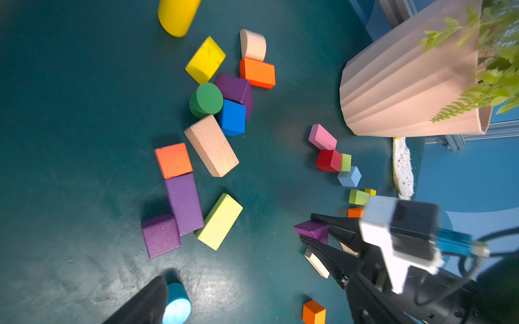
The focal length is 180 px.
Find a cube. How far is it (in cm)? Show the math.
Position in the image: (208, 58)
Opposite edges: (193, 78), (218, 45)
Apparent size = sqrt((218 - 193)^2 + (78 - 45)^2) = 41 px
True size ≈ 4.6 cm
Distance from the camera = focal length * true size / apparent size = 180 * 4.6 / 41 = 20.2 cm
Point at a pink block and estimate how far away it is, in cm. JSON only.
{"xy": [321, 138], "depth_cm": 31.9}
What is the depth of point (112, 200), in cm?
17.5
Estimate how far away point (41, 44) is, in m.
0.14
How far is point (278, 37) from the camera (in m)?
0.27
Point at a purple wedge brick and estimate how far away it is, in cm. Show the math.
Position in the image: (181, 188)
Opposite edges: (178, 176), (192, 231)
Apparent size = sqrt((192 - 178)^2 + (231 - 176)^2) = 57 px
True size ≈ 6.0 cm
Distance from the camera = focal length * true size / apparent size = 180 * 6.0 / 57 = 18.9 cm
